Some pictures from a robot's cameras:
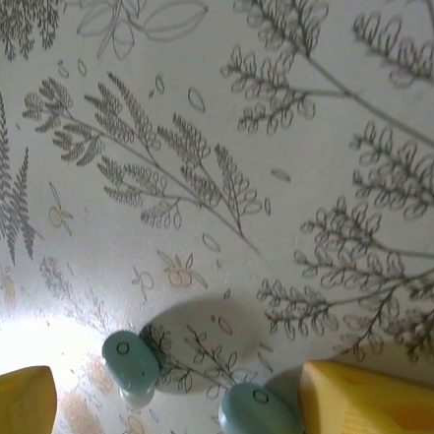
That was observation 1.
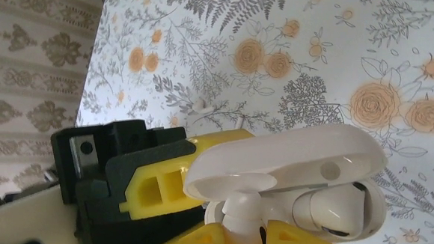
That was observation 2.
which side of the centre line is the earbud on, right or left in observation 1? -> left
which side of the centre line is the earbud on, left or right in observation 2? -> right
